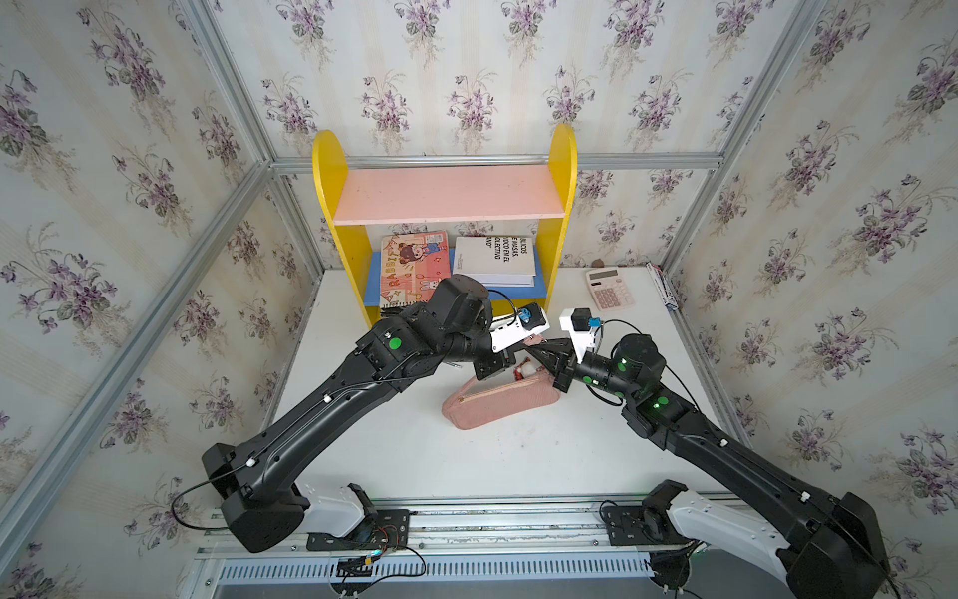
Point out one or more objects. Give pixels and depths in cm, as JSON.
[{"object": "blue white slim box", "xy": [662, 281], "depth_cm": 120.0}]
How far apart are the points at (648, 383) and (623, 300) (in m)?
0.61
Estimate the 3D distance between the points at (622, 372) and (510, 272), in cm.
46.0
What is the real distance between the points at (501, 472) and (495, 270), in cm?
49.6
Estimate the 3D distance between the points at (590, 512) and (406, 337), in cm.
61.9
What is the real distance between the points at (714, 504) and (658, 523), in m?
0.11
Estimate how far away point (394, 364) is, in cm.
42.1
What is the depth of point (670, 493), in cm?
65.7
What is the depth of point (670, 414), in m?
0.56
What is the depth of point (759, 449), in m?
0.91
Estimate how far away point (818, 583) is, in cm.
40.7
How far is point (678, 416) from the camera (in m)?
0.55
